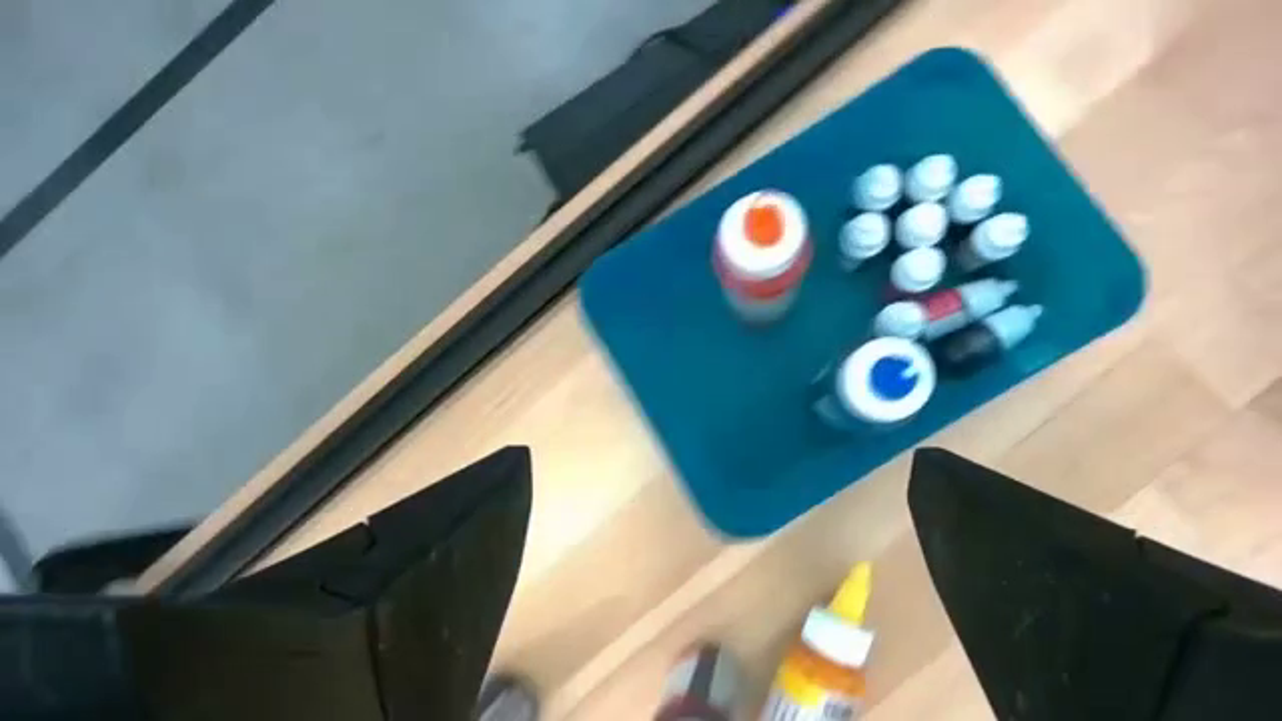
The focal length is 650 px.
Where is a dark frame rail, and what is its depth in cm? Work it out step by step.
Pixel: (537, 277)
Endpoints: (507, 276), (539, 314)
Size in pixels = √((539 - 507)² + (314 - 276)²) = 50 px
Physical size ≈ 2.4 cm
Distance = focal length × physical size / size in pixels = 650 × 2.4 / 50 = 31.2 cm
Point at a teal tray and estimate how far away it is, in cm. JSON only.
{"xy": [1044, 243], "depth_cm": 26.2}
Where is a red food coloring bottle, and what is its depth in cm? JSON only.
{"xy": [760, 243], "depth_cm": 22.2}
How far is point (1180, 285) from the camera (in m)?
0.295
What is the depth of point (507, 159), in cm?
121.4
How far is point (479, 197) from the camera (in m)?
1.214
